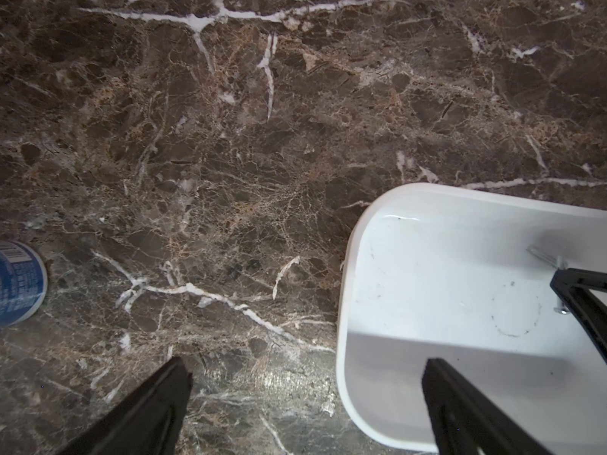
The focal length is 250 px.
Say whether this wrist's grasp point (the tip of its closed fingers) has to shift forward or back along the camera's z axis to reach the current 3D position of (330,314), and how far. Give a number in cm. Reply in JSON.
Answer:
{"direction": "forward", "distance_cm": 13.3}

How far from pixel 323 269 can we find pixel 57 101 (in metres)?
0.267

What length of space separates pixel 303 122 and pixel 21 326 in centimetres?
29.2

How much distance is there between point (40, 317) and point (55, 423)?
85 millimetres

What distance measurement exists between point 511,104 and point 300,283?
250mm

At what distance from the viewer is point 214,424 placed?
0.224 metres

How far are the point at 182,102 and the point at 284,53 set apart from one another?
9.9 centimetres

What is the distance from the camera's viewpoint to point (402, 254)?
0.753ft

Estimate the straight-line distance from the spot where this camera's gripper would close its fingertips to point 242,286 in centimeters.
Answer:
14.2

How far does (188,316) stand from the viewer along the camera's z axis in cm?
22.4

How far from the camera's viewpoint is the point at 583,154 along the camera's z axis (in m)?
0.237

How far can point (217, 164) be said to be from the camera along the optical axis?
226 millimetres

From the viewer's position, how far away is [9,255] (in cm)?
19.9

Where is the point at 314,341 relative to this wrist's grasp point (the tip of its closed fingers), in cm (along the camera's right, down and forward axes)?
(0.9, 4.5, 13.2)

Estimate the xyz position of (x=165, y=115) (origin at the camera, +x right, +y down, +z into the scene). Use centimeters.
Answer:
(-12.0, -9.2, 22.5)

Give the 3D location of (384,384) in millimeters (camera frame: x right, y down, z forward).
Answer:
(72, 131, 227)

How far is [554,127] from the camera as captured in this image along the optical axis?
23.6 centimetres

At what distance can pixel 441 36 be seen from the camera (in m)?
0.233

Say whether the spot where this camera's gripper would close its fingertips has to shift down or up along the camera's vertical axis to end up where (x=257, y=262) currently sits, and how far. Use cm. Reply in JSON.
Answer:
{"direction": "up", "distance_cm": 2.2}

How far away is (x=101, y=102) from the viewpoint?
223mm

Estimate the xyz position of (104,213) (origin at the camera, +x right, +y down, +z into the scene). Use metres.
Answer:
(-0.171, -0.011, 0.222)

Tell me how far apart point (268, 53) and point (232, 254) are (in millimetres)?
170
